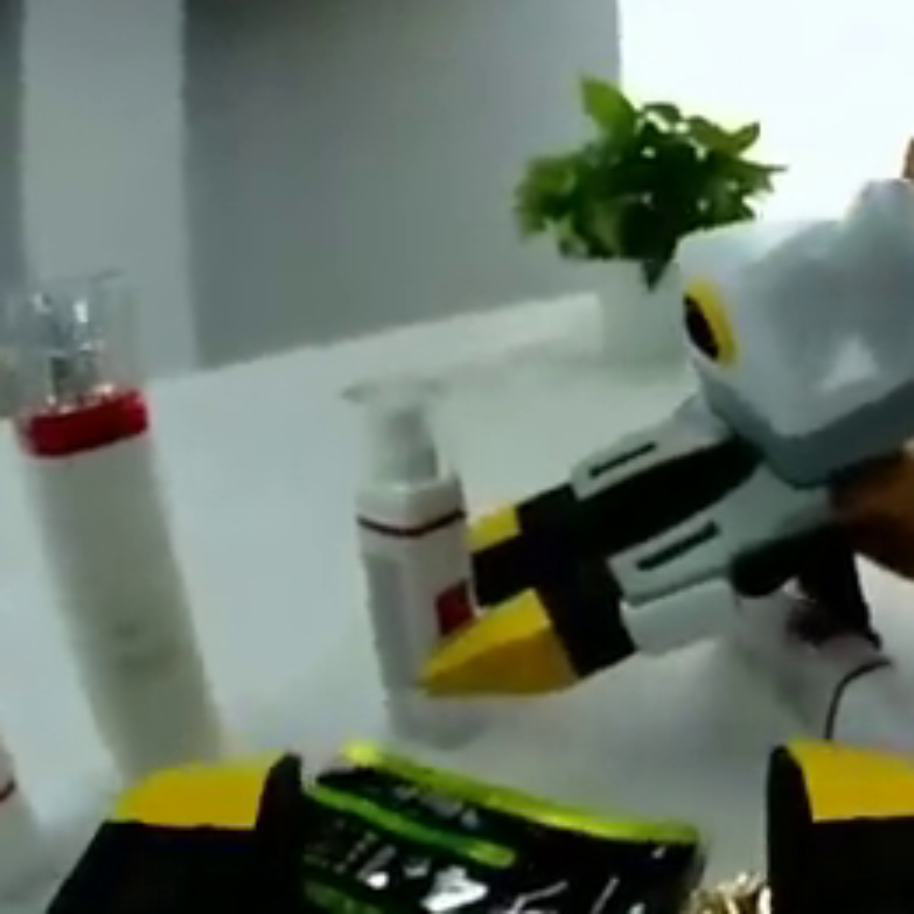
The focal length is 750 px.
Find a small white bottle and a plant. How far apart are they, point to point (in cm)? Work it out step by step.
Small white bottle: at (414, 534), depth ≈ 22.3 cm
Plant: at (663, 173), depth ≈ 92.9 cm
Difference in the image plane ≈ 42.1 cm
Depth difference = 92.9 − 22.3 = 70.6 cm
Straight-line distance = √(difference in the image plane² + depth difference²) = √(42.1² + 70.6²) = 82.2 cm
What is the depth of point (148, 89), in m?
2.522
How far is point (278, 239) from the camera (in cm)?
348.0
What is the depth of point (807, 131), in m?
2.193
